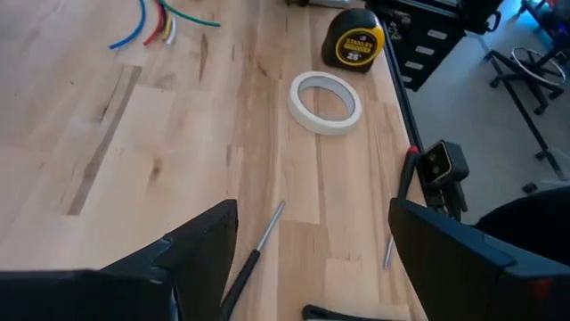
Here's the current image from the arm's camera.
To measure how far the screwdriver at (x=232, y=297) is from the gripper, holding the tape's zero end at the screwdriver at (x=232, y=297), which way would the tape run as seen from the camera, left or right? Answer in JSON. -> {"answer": "right"}
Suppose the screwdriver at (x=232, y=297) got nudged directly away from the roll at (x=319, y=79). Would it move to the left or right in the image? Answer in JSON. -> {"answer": "left"}
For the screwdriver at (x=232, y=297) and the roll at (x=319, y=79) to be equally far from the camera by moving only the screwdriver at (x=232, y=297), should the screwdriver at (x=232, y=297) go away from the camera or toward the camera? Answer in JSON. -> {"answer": "away from the camera"}
